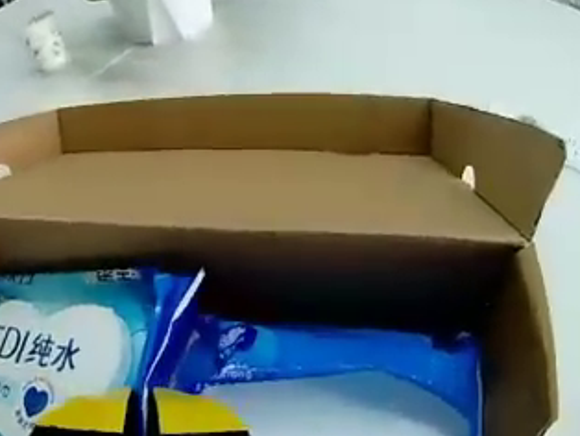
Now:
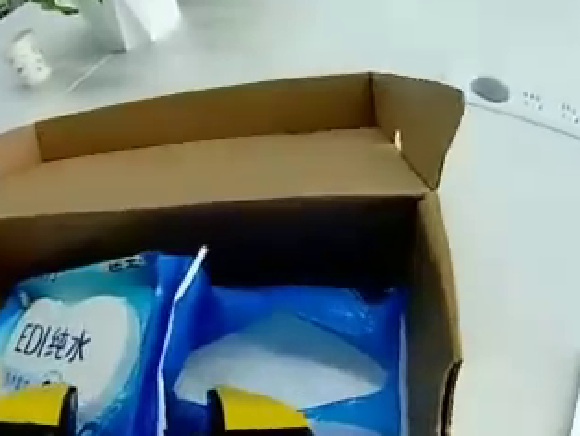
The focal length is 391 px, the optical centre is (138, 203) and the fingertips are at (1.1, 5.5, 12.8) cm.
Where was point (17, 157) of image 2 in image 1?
[35, 147]
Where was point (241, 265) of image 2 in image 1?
[282, 296]
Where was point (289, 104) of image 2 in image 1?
[344, 121]
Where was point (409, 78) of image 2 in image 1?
[487, 111]
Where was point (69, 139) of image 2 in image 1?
[94, 132]
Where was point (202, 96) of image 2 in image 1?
[250, 101]
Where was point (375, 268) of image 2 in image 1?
[448, 313]
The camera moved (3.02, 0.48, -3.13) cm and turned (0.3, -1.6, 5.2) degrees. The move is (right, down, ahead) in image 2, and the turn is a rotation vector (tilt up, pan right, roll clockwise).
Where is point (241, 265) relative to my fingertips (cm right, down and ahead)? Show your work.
Same point in image 1: (282, 296)
Lens distortion: too large to triangulate
Depth ≈ 16.3 cm
Right of the camera = (x − centre x) × depth ÷ focal length = (241 − 138) × 16.3 ÷ 391 = 4.3 cm
Down from the camera = (y − centre y) × depth ÷ focal length = (265 − 203) × 16.3 ÷ 391 = 2.6 cm
Offset = (right, down, depth) − fingertips = (4.3, 2.6, 16.3) − (1.1, 5.5, 12.8) = (3.2, -2.9, 3.5) cm
If I closed now, would that point be between the fingertips? no
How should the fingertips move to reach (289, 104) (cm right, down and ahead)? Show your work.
Same point in image 1: (344, 121)
Lens distortion: too large to triangulate
Depth ≈ 25.6 cm
Right of the camera ≈ 10.6 cm
Down from the camera ≈ -7.0 cm
Offset = (right, down, depth) − fingertips = (10.6, -7.0, 25.6) − (1.1, 5.5, 12.8) = (9.5, -12.5, 12.8) cm
If I closed now, would that point be between the fingertips? no
